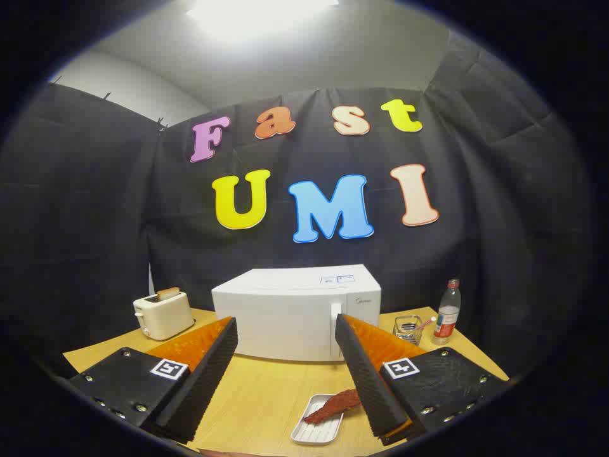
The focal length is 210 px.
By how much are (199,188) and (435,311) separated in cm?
128.0

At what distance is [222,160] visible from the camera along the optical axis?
3.268ft

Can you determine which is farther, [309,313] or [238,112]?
[238,112]

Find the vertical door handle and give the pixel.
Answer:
(335,311)

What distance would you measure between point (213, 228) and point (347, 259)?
25.20 inches

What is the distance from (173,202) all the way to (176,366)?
114.5 centimetres

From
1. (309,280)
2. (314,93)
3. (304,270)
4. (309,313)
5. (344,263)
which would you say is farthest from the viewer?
(314,93)

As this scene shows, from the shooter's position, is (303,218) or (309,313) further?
(303,218)

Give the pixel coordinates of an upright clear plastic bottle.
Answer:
[448,314]

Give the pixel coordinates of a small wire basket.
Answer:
[408,328]

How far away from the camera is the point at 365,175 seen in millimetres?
862

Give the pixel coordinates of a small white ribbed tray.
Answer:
(315, 431)

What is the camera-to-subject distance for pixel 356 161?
0.881 meters

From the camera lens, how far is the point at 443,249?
70.6 centimetres

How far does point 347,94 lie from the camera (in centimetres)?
96.4

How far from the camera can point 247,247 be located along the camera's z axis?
2.961 feet

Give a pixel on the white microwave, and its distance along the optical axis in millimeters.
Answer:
(295, 311), 410 millimeters

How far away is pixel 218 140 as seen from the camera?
1.022 m

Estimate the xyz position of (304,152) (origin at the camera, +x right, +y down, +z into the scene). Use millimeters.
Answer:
(3, -414, 930)

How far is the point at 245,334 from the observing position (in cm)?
43.2

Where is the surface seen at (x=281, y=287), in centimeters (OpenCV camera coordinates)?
(-5.2, 15.5, 45.4)

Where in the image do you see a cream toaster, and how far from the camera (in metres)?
(163,315), 0.501 metres

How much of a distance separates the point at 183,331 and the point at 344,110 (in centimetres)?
137.9
